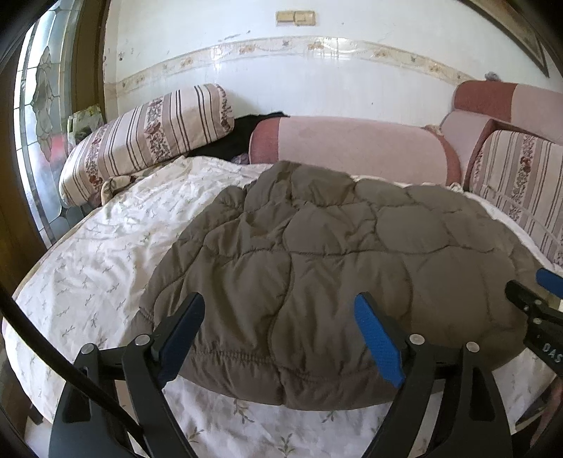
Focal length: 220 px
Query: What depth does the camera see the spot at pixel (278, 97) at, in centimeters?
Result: 78.5 cm.
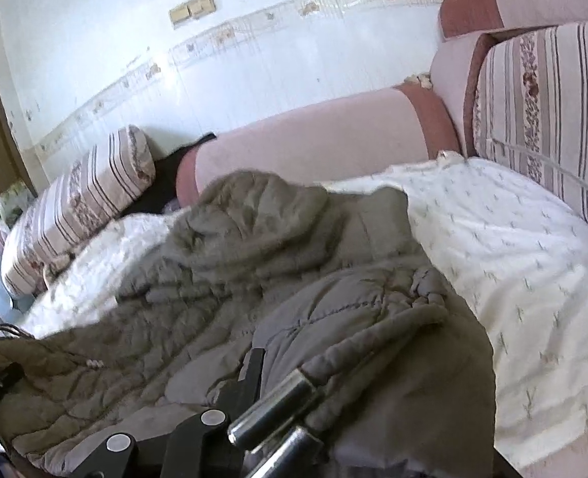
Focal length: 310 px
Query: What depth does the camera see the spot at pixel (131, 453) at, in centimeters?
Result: 5.4 cm.
